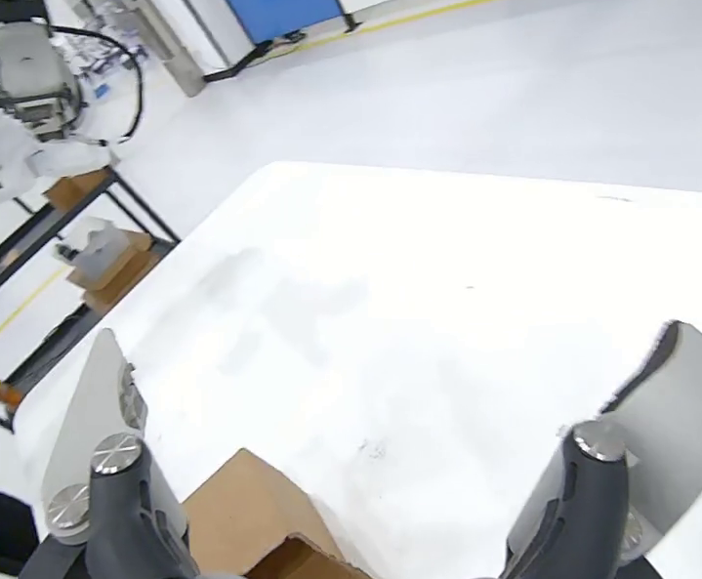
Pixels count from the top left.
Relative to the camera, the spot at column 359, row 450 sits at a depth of 35.8 centimeters.
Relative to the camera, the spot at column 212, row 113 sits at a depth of 385.1 centimeters.
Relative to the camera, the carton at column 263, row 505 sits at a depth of 27.0 centimeters.
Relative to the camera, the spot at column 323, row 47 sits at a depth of 370.5 centimeters.
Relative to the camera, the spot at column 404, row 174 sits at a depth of 59.4 centimeters.
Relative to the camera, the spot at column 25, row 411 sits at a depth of 67.0 centimeters.
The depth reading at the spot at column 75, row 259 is 146.0 centimeters.
